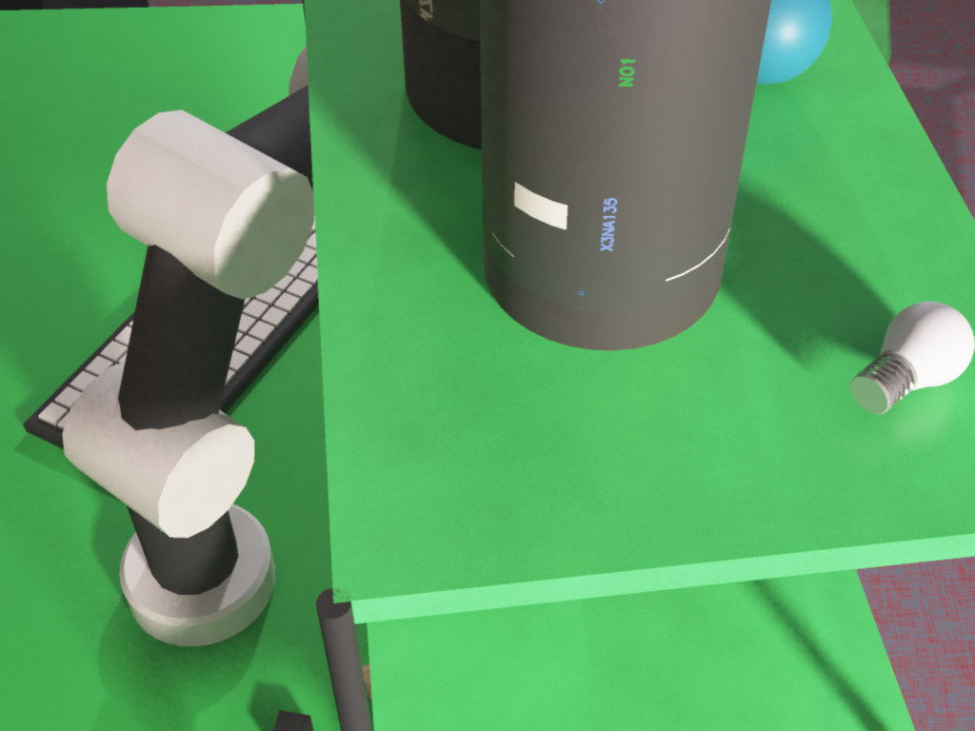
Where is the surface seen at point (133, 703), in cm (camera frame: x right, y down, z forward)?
(-24.0, 23.0, 87.5)

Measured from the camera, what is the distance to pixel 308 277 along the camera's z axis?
1.125 meters

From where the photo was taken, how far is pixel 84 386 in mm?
1042

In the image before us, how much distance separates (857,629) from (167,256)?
43.6cm

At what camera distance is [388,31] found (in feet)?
1.468

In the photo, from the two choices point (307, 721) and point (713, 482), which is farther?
point (307, 721)

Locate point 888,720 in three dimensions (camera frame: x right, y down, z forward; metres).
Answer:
(0.145, 0.129, 0.467)

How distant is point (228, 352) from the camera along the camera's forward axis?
77.8cm

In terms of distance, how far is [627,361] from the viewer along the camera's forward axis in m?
0.344

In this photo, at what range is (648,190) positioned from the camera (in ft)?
1.003

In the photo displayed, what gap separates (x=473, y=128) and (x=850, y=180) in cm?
11.6

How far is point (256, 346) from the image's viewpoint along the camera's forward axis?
107.0 centimetres

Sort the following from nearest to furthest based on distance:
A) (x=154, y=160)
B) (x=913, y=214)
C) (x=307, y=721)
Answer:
(x=913, y=214), (x=154, y=160), (x=307, y=721)

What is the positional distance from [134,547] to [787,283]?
665 millimetres

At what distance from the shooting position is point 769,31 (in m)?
0.397

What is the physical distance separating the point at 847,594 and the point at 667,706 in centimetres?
8.8

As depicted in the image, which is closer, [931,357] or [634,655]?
[931,357]
